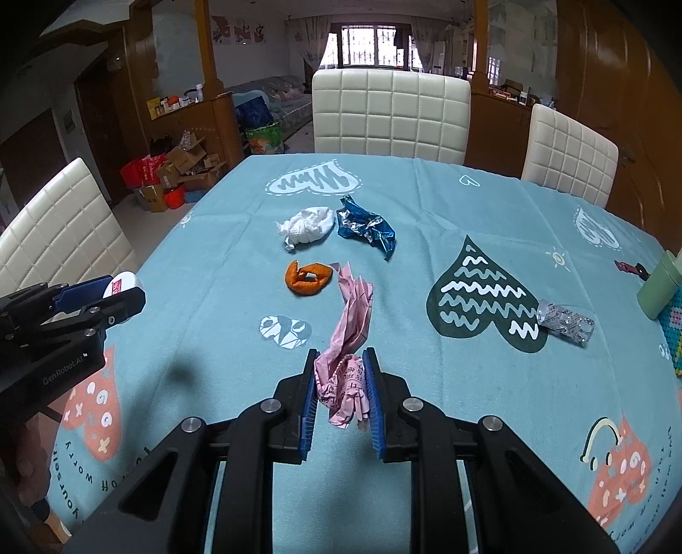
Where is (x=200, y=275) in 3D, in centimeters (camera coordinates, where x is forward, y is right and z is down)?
(29.0, -17.3, -1.8)

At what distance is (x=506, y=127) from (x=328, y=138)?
5.284 ft

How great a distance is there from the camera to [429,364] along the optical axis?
208 mm

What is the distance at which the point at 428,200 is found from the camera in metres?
0.376

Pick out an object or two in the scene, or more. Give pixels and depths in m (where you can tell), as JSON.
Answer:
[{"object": "white tissue wad", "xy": [308, 225], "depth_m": 0.297}, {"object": "knitted mat", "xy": [676, 327]}, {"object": "green cup", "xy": [660, 287]}, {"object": "orange peel", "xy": [308, 278], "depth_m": 0.267}, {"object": "crumpled pink wrapper", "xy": [350, 337], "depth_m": 0.113}, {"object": "blue foil wrapper", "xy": [365, 226], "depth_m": 0.299}]

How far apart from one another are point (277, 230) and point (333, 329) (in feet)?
0.562

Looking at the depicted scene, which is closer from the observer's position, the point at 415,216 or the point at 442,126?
the point at 415,216

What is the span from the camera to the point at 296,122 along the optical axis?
3.053 metres

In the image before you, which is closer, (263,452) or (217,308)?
(263,452)

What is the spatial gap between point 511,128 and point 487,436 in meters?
2.093

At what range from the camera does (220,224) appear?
359 mm

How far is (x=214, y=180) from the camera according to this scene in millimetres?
1925

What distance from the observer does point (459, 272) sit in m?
0.275

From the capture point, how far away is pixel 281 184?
428mm

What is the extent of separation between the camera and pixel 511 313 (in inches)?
9.25

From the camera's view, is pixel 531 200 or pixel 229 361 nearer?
pixel 229 361

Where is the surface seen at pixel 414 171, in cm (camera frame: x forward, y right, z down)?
(45.0, 14.0, -22.5)

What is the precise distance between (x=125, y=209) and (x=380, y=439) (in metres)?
3.481
